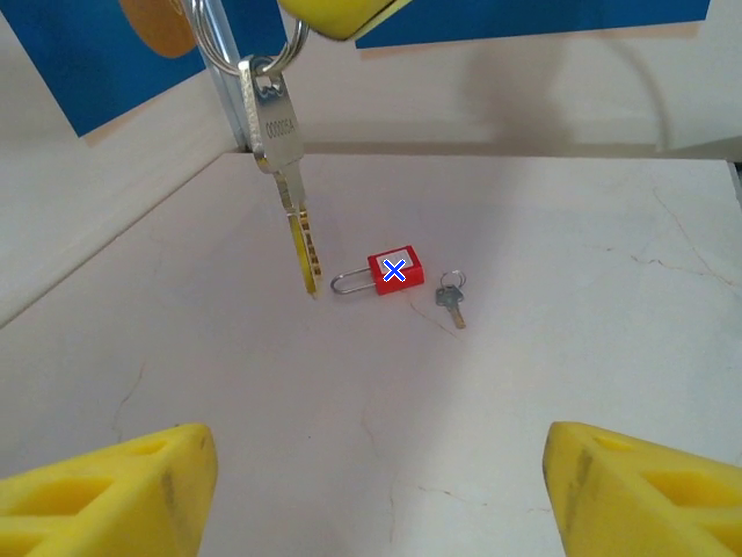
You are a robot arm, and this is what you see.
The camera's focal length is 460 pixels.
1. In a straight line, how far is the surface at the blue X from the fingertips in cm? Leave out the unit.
32.8
